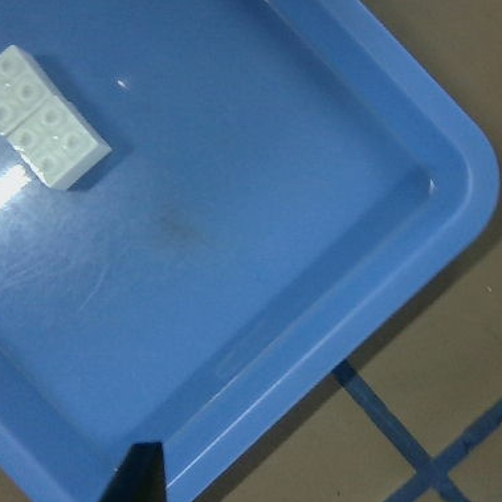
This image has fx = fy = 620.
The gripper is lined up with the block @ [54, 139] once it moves 0.14 m to the left and 0.09 m up.
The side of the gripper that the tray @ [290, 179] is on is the left.
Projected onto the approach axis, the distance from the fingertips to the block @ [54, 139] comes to 0.16 m.
